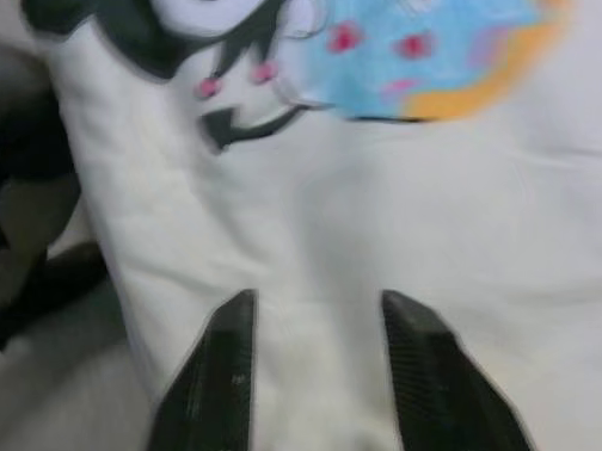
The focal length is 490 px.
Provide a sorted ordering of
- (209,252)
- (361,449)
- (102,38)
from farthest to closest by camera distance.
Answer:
1. (102,38)
2. (209,252)
3. (361,449)

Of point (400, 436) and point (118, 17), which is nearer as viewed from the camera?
point (400, 436)

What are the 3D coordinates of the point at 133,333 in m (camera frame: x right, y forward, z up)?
(-0.069, 0.197, -0.045)

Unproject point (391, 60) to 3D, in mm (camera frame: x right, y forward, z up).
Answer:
(38, 214, 70)

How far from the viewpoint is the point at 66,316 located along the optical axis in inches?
28.76

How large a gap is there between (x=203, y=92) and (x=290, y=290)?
99mm

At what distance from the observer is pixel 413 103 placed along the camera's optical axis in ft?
0.677

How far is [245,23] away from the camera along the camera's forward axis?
224 millimetres

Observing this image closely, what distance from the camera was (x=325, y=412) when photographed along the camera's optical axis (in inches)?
6.45

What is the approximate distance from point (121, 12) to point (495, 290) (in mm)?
209

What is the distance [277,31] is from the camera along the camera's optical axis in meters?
0.221

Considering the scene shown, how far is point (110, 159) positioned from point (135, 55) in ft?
0.176

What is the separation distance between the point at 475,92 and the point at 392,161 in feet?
0.158

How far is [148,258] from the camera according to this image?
19.8cm

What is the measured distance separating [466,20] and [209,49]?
0.114 meters

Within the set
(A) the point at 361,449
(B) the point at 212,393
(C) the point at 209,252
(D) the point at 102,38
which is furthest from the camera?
(D) the point at 102,38

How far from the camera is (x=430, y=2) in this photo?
22.3 cm

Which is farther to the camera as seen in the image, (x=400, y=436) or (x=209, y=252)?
(x=209, y=252)

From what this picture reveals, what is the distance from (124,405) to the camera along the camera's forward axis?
68.5 cm

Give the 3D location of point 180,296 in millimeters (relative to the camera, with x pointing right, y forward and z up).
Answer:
(-47, 190, -28)

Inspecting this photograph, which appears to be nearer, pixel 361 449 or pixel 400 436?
pixel 400 436

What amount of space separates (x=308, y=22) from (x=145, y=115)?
8.4cm

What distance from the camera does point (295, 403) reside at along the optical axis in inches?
6.54
